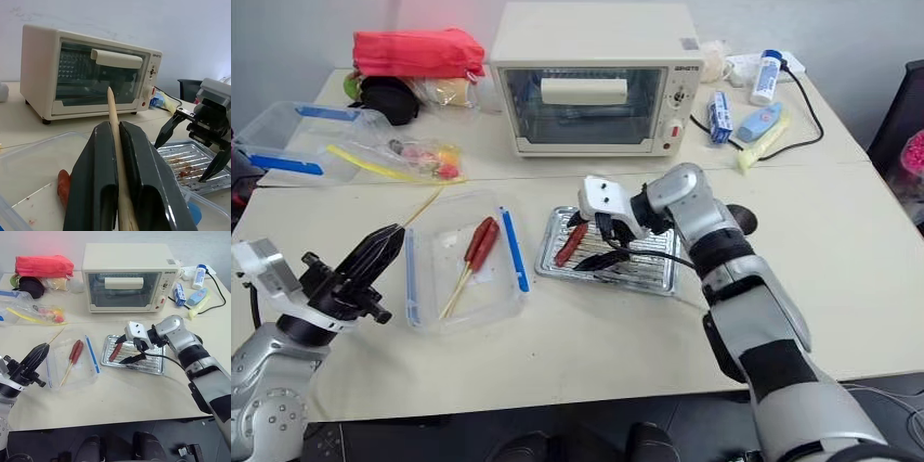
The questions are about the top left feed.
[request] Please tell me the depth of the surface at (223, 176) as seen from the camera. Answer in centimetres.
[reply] around 37.0 cm
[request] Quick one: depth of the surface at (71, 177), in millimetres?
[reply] around 65 mm
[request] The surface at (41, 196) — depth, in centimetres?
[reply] around 23.0 cm
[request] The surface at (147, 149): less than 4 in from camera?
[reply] yes
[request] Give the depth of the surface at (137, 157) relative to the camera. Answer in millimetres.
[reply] around 67 mm
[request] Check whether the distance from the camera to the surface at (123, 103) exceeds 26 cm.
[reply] yes
